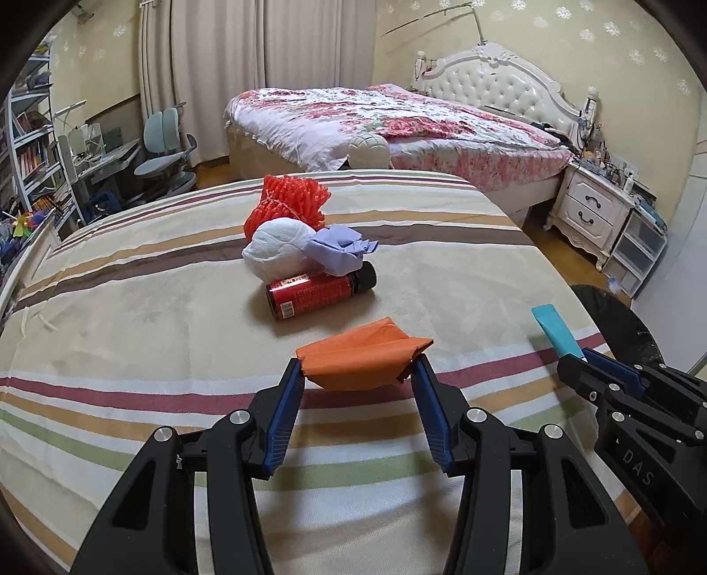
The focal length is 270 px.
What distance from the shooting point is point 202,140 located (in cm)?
198.1

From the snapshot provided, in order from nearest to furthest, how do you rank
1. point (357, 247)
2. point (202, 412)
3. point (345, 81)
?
1. point (202, 412)
2. point (357, 247)
3. point (345, 81)

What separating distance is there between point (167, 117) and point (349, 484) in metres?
2.50

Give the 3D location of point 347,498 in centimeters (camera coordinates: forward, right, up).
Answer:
(9.7, -0.5, -9.0)

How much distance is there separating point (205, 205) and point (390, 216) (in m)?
0.23

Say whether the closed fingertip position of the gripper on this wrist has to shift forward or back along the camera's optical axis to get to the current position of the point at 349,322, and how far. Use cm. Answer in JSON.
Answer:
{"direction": "forward", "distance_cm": 3.8}

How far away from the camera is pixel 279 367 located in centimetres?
14.4

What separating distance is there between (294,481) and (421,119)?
0.90m

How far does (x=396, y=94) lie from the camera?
1791mm

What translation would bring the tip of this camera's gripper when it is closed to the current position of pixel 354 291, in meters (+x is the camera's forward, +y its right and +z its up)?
(0.044, -0.002, 0.038)

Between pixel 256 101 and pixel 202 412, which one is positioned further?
pixel 256 101

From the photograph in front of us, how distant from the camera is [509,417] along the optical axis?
123 millimetres

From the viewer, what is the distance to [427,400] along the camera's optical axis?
90 millimetres

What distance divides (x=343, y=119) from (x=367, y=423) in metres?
0.77

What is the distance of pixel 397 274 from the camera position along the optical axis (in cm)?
20.2

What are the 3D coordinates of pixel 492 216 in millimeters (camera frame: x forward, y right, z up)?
(288, 163, 98)

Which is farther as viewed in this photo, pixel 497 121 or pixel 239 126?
pixel 497 121

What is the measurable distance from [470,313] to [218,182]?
2328 millimetres

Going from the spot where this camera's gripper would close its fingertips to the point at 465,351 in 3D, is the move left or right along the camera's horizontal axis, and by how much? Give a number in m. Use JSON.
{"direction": "right", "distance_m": 0.067}

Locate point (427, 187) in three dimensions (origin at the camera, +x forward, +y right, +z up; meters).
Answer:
(0.330, 0.092, 0.145)

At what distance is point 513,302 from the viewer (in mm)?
187

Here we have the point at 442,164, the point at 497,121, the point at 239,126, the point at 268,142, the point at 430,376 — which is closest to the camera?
the point at 430,376

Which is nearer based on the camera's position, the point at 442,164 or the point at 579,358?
the point at 579,358

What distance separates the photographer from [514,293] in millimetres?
194

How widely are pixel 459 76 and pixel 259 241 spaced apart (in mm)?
2773

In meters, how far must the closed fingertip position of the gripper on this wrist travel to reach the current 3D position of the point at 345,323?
0.04

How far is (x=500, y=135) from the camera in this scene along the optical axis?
0.84 m
